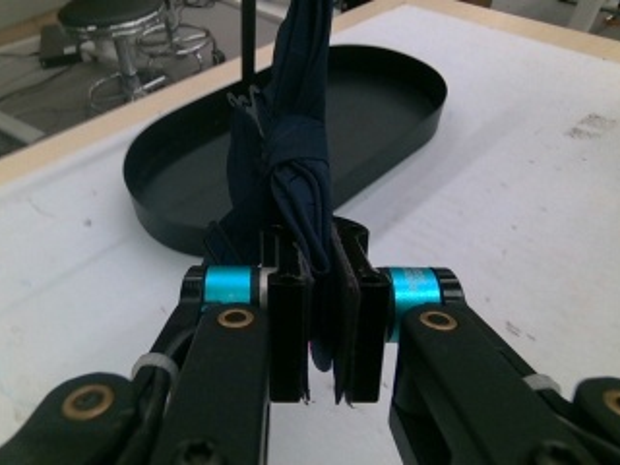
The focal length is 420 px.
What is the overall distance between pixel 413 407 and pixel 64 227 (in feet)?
0.948

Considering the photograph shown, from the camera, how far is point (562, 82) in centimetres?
44.0

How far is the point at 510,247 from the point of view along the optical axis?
28.8 centimetres

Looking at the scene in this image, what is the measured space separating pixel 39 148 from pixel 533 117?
0.462m

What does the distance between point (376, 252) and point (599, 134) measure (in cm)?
24.4

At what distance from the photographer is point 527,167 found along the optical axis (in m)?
0.346

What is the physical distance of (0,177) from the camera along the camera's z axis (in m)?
0.351

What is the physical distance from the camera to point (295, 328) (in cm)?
8.3

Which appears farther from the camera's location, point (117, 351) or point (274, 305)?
point (117, 351)

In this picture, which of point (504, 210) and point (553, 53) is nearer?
point (504, 210)

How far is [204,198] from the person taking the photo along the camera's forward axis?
1.027 feet

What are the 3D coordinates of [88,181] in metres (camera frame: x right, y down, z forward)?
(-0.179, -0.042, 0.323)

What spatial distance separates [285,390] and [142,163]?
0.282m

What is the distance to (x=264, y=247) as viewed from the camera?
0.099m

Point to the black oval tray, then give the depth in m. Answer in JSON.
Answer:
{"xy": [402, 107], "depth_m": 0.405}

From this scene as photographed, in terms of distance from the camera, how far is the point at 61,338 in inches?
9.01

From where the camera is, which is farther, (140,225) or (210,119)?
(210,119)

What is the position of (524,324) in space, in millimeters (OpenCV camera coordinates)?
(120, 52, 248)
